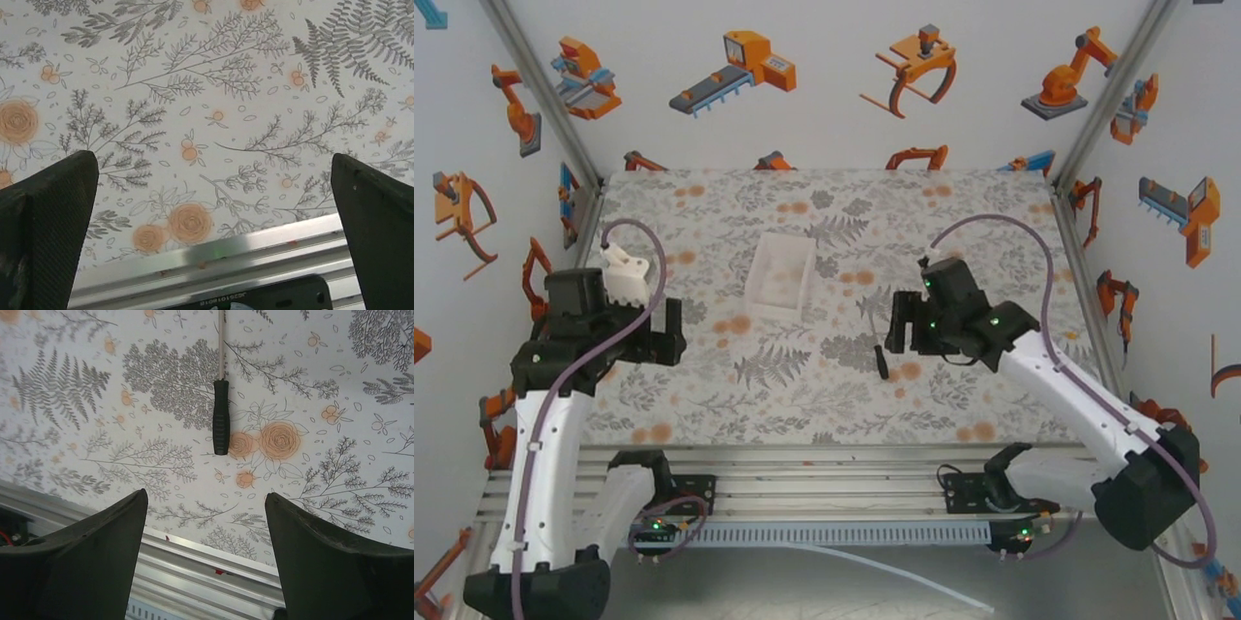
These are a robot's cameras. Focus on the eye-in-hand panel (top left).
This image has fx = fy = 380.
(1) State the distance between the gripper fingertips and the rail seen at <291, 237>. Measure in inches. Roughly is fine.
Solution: 10 in
